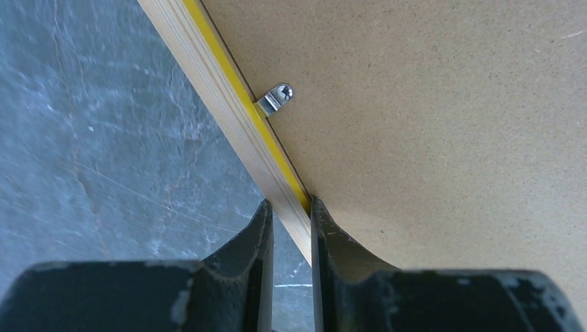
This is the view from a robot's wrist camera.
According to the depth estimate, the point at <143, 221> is eight inches from the camera.
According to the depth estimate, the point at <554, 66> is four inches from the camera.
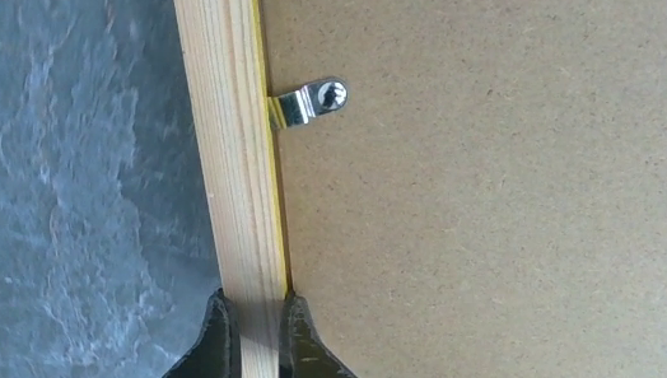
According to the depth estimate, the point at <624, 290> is six inches from the camera.
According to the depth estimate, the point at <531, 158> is five inches from the camera.
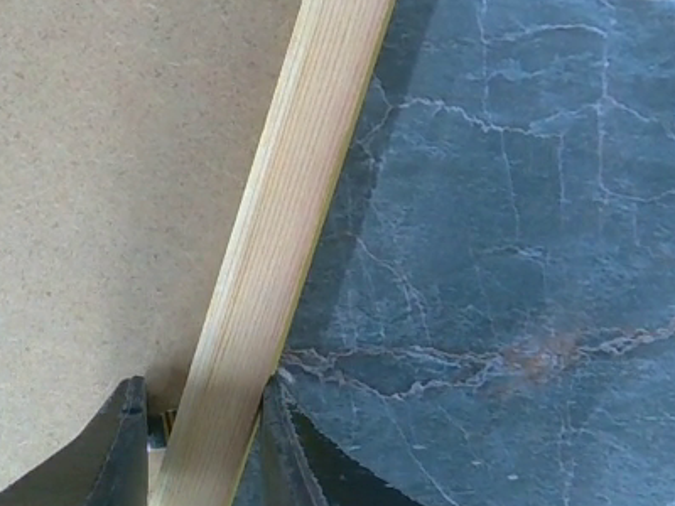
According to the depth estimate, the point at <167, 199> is six inches from the camera.
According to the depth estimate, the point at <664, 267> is six inches from the camera.
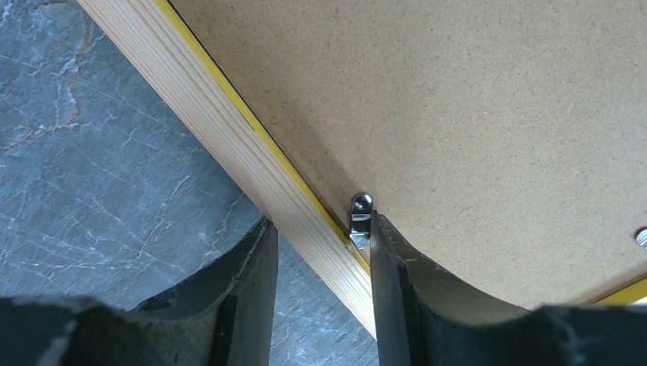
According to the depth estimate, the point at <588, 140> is six inches from the camera.
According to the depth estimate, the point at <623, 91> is five inches from the camera.
